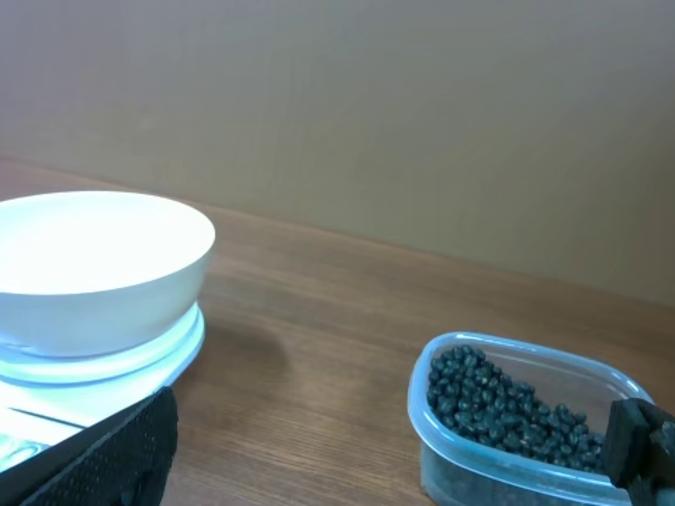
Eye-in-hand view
### Which way is the bowl seen at (80, 262), left or right of the gripper jaws?
Left.

### How far forward until the jaws are level with the white scale seen at (76, 388) (mm)?
Approximately 157 mm.

### Find the left/right offset of the white scale seen at (76, 388) relative to the tips of the gripper. In mm, please.
Left by 211 mm.

### Approach-axis distance from fingertips to the bowl seen at (80, 262), please. In mm, please.
Approximately 265 mm.

